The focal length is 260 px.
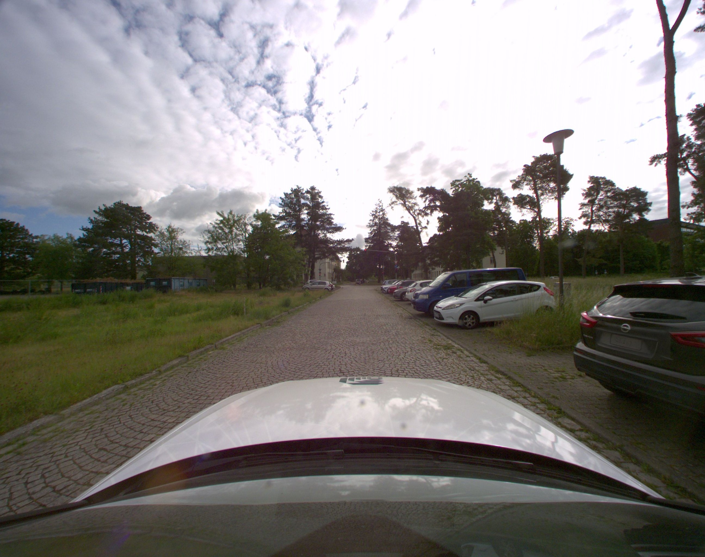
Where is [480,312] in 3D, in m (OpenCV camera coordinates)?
(3.91, 1.11, 8.40)

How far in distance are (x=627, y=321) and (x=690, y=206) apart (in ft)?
362

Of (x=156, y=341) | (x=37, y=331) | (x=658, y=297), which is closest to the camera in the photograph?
(x=658, y=297)

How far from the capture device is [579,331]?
3512 millimetres

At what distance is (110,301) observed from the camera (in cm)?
1720

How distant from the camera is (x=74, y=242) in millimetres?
57534

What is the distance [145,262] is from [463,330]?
213 feet

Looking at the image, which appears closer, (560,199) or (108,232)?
(560,199)

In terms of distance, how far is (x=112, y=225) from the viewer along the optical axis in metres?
52.6

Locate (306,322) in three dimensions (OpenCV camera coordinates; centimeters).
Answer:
(-196, 171, 1009)

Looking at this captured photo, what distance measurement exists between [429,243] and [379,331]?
31122 mm

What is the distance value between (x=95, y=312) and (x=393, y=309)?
546 inches

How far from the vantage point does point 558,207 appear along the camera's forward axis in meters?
6.98

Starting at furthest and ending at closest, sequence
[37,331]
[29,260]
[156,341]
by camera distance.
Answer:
[29,260] > [37,331] > [156,341]

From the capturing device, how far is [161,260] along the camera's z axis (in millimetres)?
57039

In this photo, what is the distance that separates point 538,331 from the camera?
6.18 m

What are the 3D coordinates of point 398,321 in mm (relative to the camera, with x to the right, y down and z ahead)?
(1589, 1677, 10165)

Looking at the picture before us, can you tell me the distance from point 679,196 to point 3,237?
103 m

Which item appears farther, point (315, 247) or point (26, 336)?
point (315, 247)

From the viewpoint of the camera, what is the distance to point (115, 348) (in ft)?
20.1

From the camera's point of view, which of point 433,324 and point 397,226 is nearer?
point 433,324

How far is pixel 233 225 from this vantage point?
107 ft

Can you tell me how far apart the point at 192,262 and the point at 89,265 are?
17069 mm
